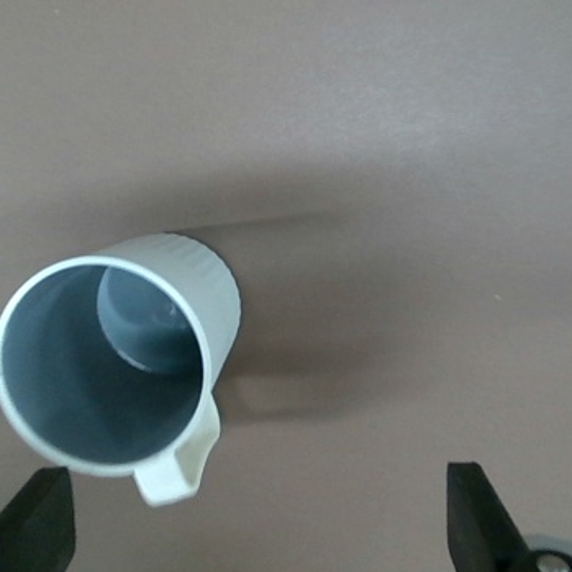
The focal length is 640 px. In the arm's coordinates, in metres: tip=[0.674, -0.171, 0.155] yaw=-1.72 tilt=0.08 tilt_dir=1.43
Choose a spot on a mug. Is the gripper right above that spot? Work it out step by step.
Mug: pixel (115, 358)
Spot straight below the gripper: (302, 324)
Offset right in the image ≈ -0.097 m
Offset up in the image ≈ -0.018 m
Image right, in the arm's axes = (cos(yaw), sin(yaw)) = (cos(-1.72), sin(-1.72)) = (-0.149, -0.989)
Image up, in the arm's axes = (-sin(yaw), cos(yaw)) = (0.989, -0.149)
Move = offset right × image right + offset up × image up = -0.097 × (-0.149, -0.989) + (-0.018) × (0.989, -0.149) = (-0.003, 0.099) m
New position = tip + move = (0.674, -0.171) + (-0.003, 0.099) = (0.671, -0.072) m
Distance to move = √((-0.003)² + 0.099²) = 0.099 m
Lined up (within 0.02 m)? 0.099 ≥ 0.02, so no
